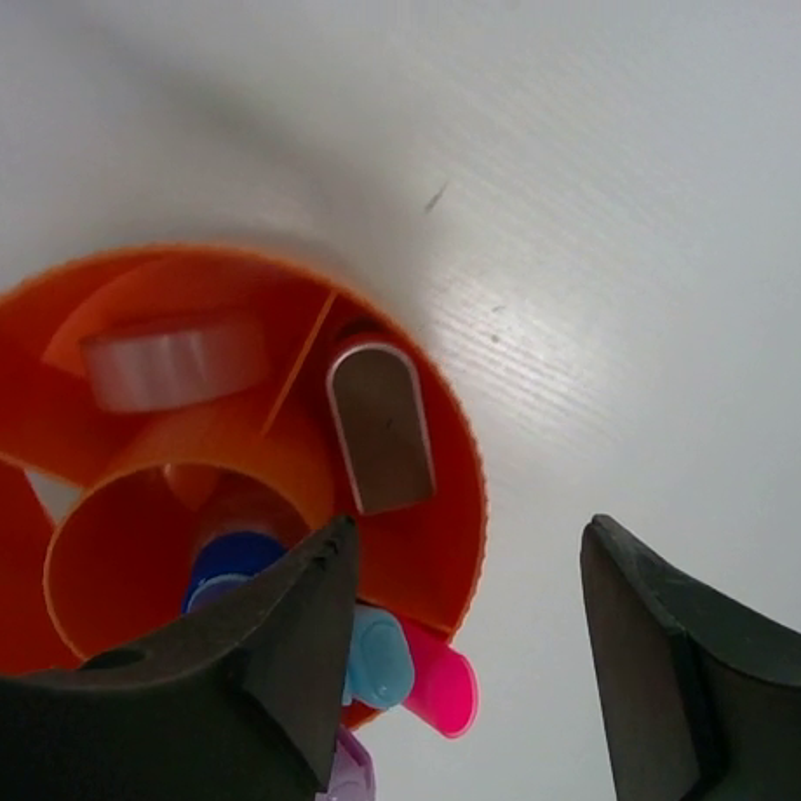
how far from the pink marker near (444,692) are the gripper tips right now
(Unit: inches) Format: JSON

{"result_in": 1.9}

